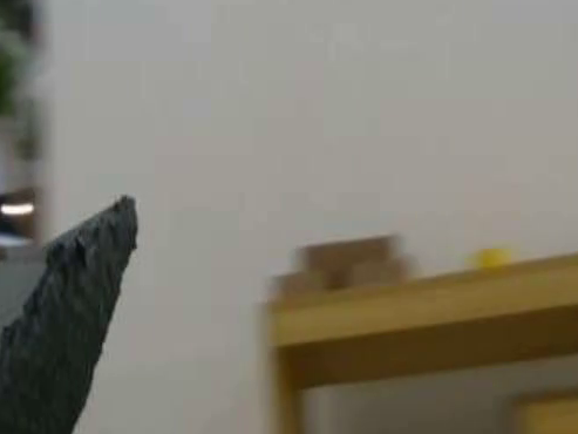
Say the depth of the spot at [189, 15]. 236 cm.
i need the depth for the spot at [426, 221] 204 cm.
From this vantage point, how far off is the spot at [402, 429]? 197 cm.
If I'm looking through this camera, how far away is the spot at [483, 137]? 200 cm.
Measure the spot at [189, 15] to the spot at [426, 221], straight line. 113 cm.
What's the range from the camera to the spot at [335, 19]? 217 cm.
